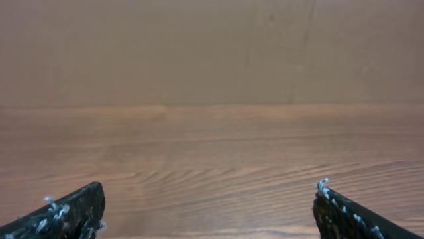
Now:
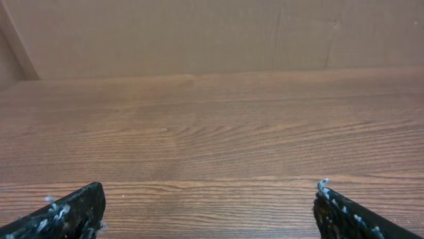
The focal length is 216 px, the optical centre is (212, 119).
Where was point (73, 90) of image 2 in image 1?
[38, 123]
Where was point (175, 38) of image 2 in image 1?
[148, 72]
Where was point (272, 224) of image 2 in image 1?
out of view
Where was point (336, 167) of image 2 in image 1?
[292, 217]
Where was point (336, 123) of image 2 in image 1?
[296, 167]
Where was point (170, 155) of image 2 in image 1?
[138, 205]
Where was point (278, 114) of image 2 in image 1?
[244, 156]
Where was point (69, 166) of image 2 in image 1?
hidden
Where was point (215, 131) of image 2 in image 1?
[183, 176]
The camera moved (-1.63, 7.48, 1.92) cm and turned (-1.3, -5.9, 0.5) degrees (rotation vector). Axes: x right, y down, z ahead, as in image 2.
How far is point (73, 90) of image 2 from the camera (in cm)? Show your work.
Same point in image 1: (38, 123)
Lens distortion: small
Without the rotation = (38, 123) rotated by (1.3, 5.9, -0.5) degrees = (72, 119)
Parallax in y = 119 - 90 = 29 px
Pixels from centre = 119 - 119 = 0 px
Depth = (focal length × move down - pixels from centre × move ahead) / parallax = (216 × 7.48 - 0 × 1.92) / 29 = (1615.68 - 0) / 29 = 1615.68 / 29 = 55.7 cm
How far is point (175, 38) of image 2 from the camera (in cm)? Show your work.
Same point in image 1: (148, 72)
Lens distortion: small
Without the rotation = (148, 72) rotated by (1.3, 5.9, -0.5) degrees = (171, 69)
Parallax in y = 69 - 38 = 31 px
Pixels from centre = 69 - 119 = -50 px
Depth = (focal length × move down - pixels from centre × move ahead) / parallax = (216 × 7.48 - (-50) × 1.92) / 31 = (1615.68 - (-96)) / 31 = 1711.68 / 31 = 55.2 cm
